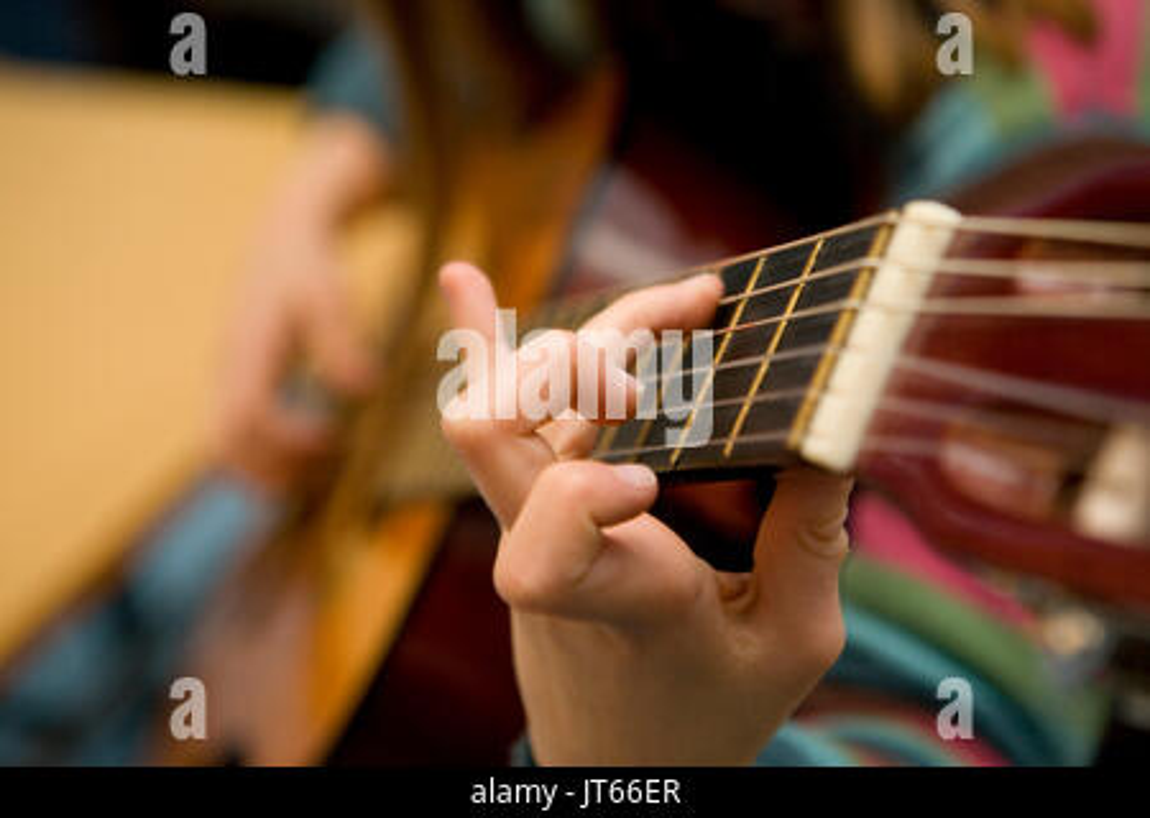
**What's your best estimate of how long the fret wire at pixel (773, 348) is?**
~4.8 cm

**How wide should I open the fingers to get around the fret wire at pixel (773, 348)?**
~0.2 cm

